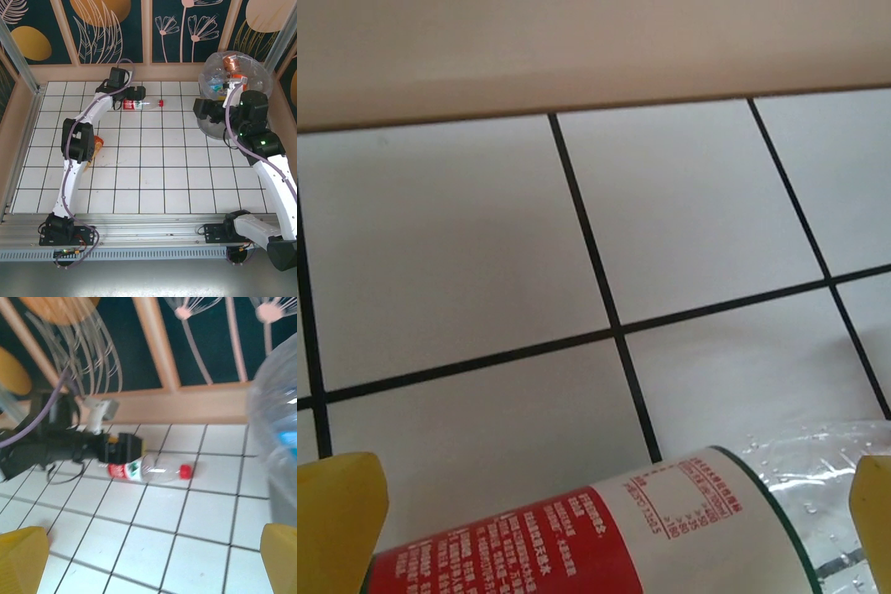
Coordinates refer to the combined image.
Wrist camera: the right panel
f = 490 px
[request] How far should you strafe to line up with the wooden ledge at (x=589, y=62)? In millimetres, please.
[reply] 11 mm left
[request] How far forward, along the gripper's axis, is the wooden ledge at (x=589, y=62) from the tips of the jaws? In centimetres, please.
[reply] 14.9 cm
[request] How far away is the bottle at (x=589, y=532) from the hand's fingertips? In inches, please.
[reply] 0.5 in
